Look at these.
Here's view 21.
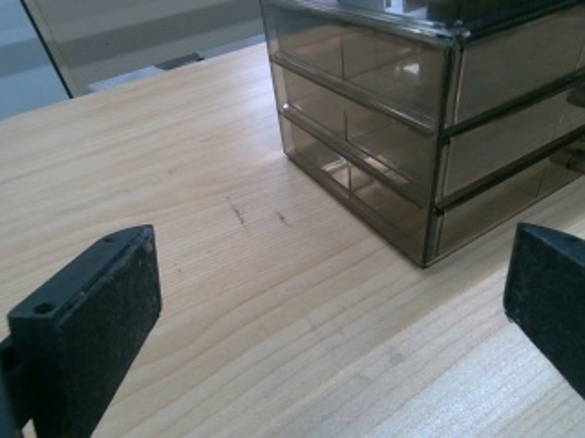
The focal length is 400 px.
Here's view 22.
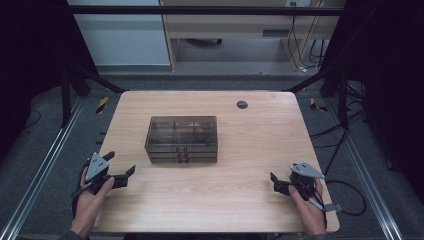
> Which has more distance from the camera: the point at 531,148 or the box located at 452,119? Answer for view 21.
point at 531,148
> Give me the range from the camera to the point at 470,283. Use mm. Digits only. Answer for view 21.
179
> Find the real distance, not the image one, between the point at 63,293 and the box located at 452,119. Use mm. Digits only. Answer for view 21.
130
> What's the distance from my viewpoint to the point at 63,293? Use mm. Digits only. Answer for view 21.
65
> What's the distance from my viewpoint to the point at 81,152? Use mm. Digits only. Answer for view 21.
314
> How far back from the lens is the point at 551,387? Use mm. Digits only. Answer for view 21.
141
